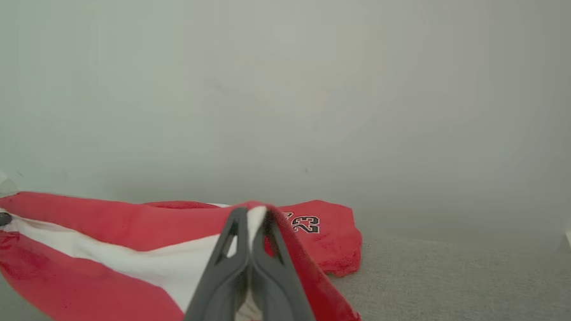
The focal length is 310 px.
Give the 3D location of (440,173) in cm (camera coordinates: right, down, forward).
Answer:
(23.3, 2.1, 49.7)

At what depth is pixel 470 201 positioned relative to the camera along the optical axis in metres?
0.511

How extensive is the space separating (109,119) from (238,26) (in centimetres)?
39.5

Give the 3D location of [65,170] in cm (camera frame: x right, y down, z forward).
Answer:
(-65.6, 2.5, 86.6)

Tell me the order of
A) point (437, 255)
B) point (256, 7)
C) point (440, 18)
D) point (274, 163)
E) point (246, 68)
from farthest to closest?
point (274, 163) → point (246, 68) → point (256, 7) → point (440, 18) → point (437, 255)

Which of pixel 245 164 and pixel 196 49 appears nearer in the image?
pixel 196 49

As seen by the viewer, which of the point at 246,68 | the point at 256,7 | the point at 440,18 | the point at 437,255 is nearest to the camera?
the point at 437,255

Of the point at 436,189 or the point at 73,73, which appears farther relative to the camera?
the point at 73,73

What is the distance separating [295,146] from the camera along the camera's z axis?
1.815 ft

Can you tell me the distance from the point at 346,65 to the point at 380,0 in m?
0.084

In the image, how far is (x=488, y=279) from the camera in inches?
10.21

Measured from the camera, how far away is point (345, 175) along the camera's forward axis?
1.825ft

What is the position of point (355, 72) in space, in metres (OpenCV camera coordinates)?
(0.092, -0.118, 0.448)

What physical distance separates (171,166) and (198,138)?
131mm

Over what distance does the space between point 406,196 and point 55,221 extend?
49.8cm

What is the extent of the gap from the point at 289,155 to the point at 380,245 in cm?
29.2

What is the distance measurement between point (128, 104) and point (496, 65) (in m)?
0.608

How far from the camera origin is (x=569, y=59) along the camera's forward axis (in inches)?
14.41

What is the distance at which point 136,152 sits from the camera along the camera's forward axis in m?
0.707

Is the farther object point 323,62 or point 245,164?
point 245,164

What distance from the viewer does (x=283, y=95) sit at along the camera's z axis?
19.76 inches

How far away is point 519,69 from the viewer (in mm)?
387

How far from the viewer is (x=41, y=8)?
1.798 feet
